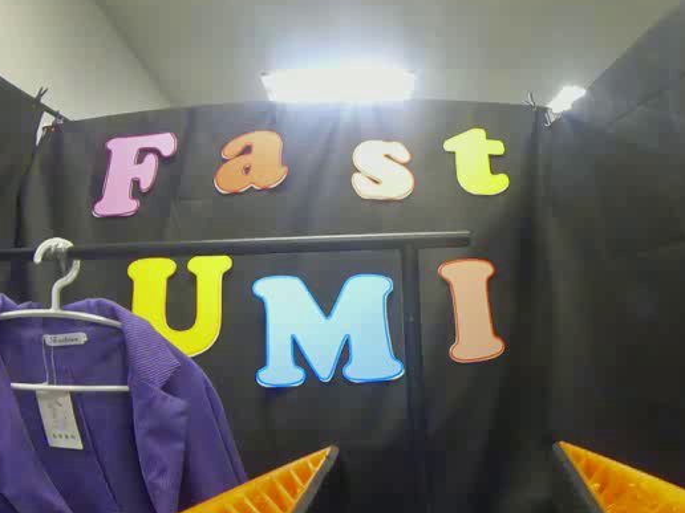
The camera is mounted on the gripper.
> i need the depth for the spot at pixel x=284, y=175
Roughly 126.7 centimeters.
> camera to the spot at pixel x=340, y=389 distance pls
Estimated at 100.3 centimeters.
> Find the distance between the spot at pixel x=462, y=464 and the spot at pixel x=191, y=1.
I get 287.0 centimeters.
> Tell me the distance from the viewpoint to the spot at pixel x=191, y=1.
202.8 centimeters.
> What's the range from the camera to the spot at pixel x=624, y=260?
Somewhere near 80.4 centimeters.
